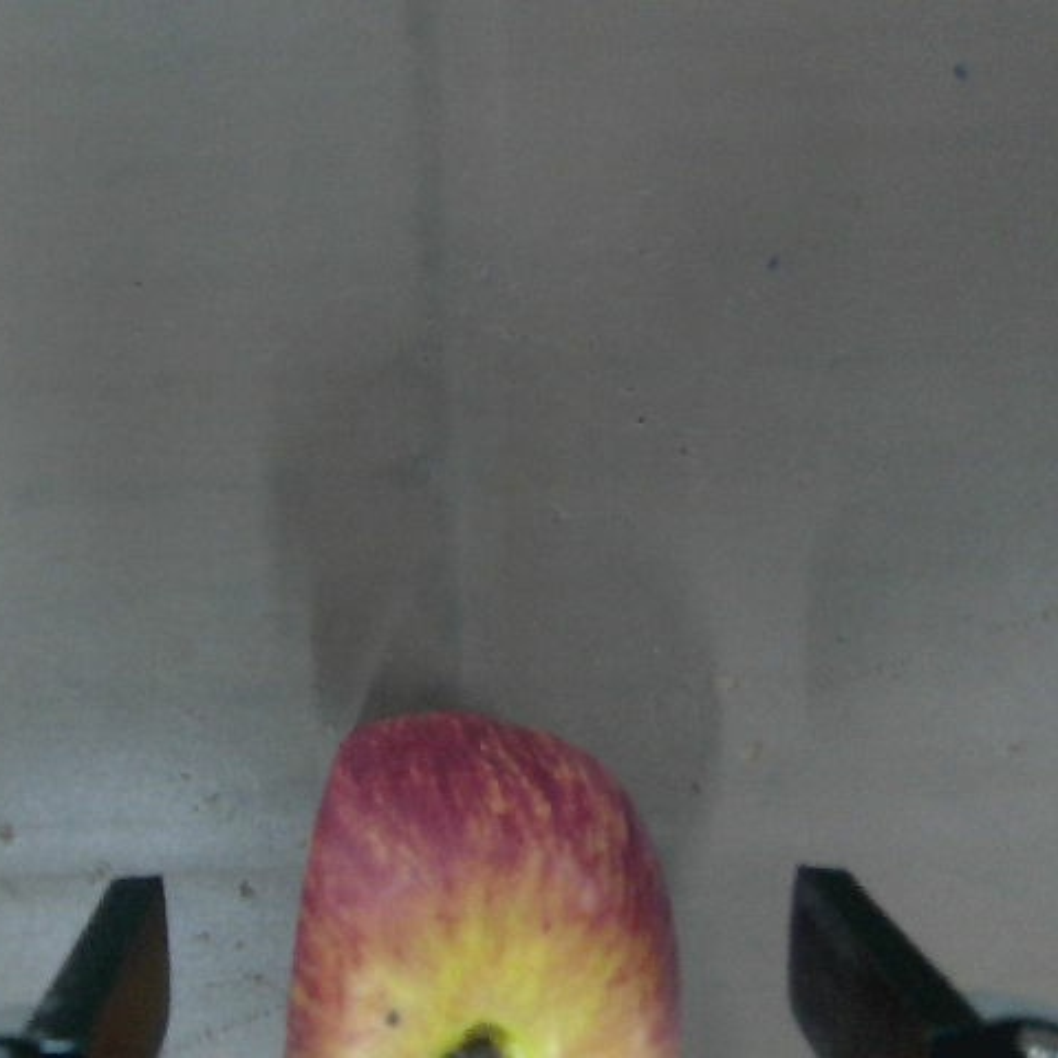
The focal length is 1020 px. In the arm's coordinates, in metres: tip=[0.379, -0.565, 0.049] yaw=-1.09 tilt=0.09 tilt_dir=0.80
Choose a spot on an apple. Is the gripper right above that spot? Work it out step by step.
Apple: pixel (488, 913)
Where the gripper would land: (474, 905)
Error right in the image ≈ 0.001 m
Error up in the image ≈ 0.008 m
Image right, in the arm's axes = (cos(yaw), sin(yaw)) = (cos(-1.09), sin(-1.09)) = (0.462, -0.887)
Image up, in the arm's axes = (-sin(yaw), cos(yaw)) = (0.887, 0.462)
Move = error right × image right + error up × image up = 0.001 × (0.462, -0.887) + 0.008 × (0.887, 0.462) = (0.008, 0.003) m
New position = tip + move = (0.379, -0.565) + (0.008, 0.003) = (0.387, -0.562) m
Distance to move = √(0.008² + 0.003²) = 0.009 m
Lined up (within 0.02 m)? 0.009 < 0.02, so yes
